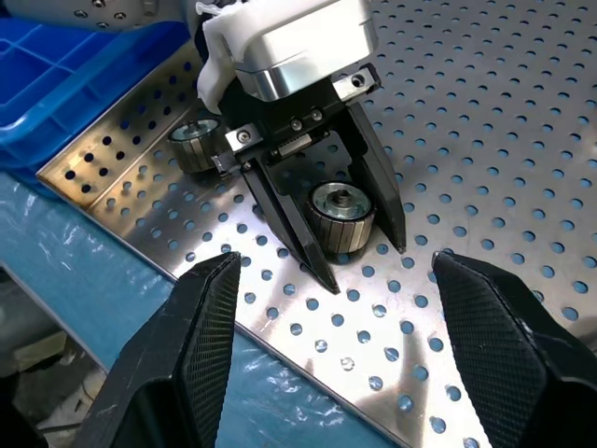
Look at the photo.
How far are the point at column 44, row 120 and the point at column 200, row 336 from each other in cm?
19.4 cm
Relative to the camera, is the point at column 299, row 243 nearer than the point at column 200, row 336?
no
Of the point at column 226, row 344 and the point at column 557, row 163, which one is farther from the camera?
the point at column 557, row 163
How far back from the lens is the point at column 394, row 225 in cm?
18.4 cm
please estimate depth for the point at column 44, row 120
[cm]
20.0 cm
